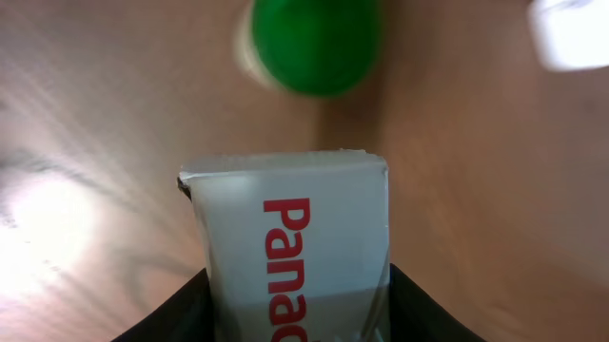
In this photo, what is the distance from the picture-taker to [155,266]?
9.89 inches

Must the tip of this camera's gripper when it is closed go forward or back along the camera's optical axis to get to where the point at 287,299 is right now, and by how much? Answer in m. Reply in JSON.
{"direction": "back", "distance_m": 0.022}

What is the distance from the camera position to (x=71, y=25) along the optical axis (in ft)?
0.607

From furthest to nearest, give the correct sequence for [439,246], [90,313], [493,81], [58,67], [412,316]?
[439,246], [493,81], [90,313], [58,67], [412,316]

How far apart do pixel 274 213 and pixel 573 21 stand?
345mm

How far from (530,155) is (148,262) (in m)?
0.406

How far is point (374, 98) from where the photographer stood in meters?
0.265

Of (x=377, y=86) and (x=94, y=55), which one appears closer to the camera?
(x=94, y=55)

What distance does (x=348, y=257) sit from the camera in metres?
0.076

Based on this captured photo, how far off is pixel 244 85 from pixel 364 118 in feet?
0.347

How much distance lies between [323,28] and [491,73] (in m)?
0.224

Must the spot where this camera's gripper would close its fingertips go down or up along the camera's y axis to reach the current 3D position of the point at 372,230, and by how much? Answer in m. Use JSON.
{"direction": "up", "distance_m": 0.019}

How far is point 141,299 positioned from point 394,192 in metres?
0.245

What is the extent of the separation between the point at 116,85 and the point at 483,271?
43.5cm

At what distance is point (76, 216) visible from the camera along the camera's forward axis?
22.0 centimetres

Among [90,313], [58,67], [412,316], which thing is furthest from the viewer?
[90,313]

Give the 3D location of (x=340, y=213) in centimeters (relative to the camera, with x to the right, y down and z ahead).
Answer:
(0.8, 1.0, 7.4)

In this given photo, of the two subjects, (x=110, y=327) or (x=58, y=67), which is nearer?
(x=58, y=67)

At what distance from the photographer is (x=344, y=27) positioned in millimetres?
153

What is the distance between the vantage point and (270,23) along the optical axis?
14.3 centimetres

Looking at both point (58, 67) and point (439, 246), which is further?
point (439, 246)

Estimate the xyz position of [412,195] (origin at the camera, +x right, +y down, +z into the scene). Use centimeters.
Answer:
(10.6, 2.4, 31.2)

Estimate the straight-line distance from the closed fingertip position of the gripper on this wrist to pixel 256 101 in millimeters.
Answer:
169

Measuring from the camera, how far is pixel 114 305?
25.0 cm

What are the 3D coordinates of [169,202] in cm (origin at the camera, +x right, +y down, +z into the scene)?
(-10.7, 2.4, 23.9)

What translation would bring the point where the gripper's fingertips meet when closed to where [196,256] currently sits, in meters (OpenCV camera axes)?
(-0.093, 0.038, 0.164)

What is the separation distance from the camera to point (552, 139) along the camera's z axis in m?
0.351
